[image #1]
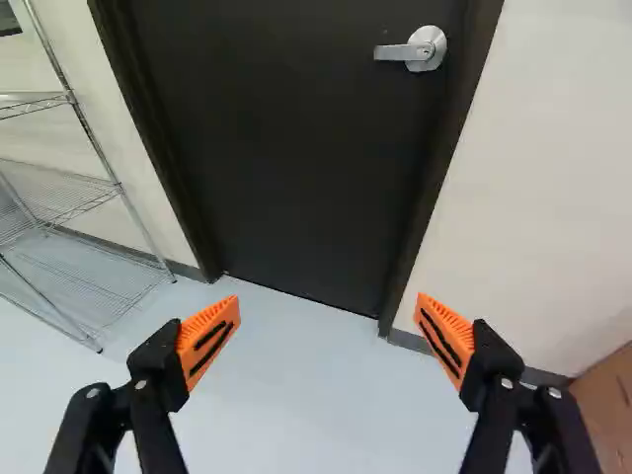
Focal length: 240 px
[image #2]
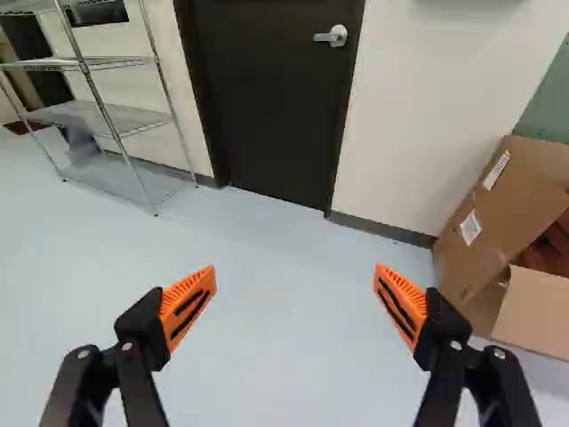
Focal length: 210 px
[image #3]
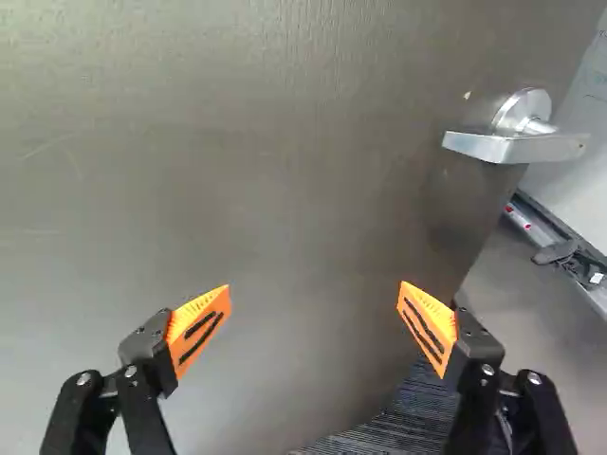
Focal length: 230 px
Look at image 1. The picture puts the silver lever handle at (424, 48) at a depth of 46.2 centimetres.
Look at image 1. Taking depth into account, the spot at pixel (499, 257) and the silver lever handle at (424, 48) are 54.2 centimetres apart.
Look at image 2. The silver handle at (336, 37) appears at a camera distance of 90.1 centimetres.
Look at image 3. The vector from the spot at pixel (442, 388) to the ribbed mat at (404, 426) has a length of 23.7 centimetres.
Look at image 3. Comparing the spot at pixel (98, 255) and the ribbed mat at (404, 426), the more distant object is the ribbed mat at (404, 426).
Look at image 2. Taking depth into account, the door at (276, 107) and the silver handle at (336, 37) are 43.9 centimetres apart.
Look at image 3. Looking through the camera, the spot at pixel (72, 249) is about 19.5 centimetres away.
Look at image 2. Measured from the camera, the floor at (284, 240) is 129.1 centimetres away.
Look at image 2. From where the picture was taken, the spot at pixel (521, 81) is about 71.9 centimetres away.
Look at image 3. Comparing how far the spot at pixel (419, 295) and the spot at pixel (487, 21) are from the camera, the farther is the spot at pixel (487, 21).
